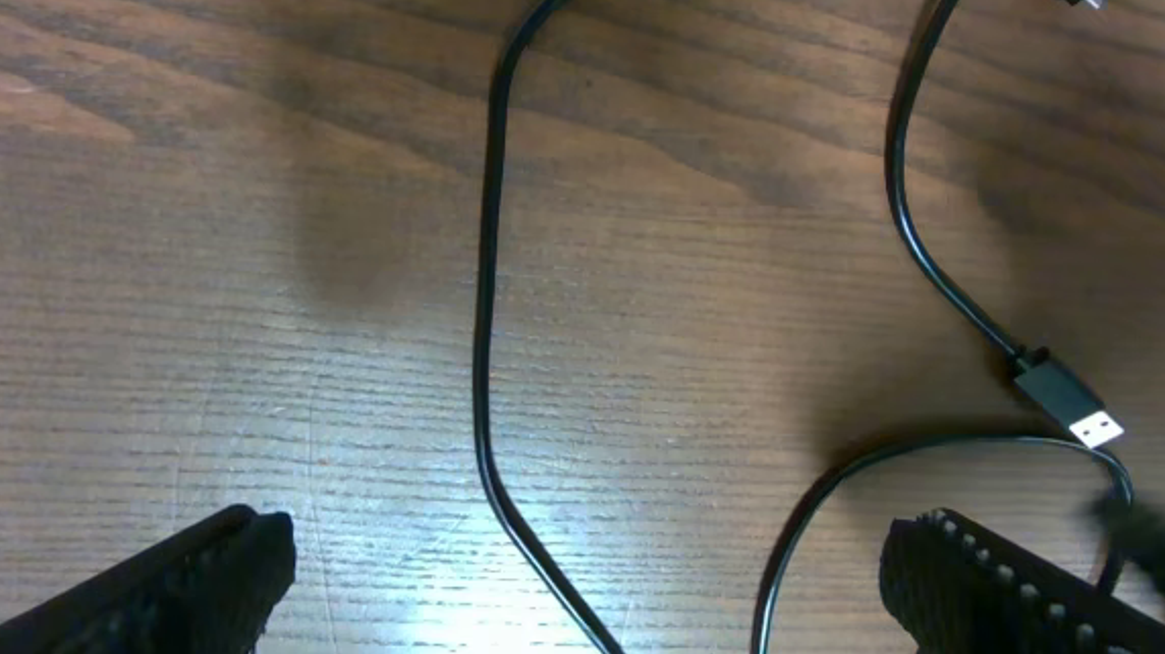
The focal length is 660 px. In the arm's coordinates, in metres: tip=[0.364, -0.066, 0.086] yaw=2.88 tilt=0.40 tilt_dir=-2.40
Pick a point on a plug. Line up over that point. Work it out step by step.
Plug: pixel (1045, 379)
Going straight down, the gripper lands at: (513, 392)
Gap right in the image ≈ 0.172 m
Gap up in the image ≈ -0.001 m
Image right, in the arm's axes = (cos(yaw), sin(yaw)) = (cos(2.88), sin(2.88)) = (-0.966, 0.259)
Image up, in the arm's axes = (-sin(yaw), cos(yaw)) = (-0.259, -0.966)
Move = gap right × image right + gap up × image up = 0.172 × (-0.966, 0.259) + (-0.001) × (-0.259, -0.966) = (-0.166, 0.046) m
Goal = tip + move = (0.364, -0.066) + (-0.166, 0.046) = (0.198, -0.020) m
Distance to move = √((-0.166)² + 0.046²) = 0.172 m
Lined up already (within 0.02 m)? 0.172 ≥ 0.02, so no
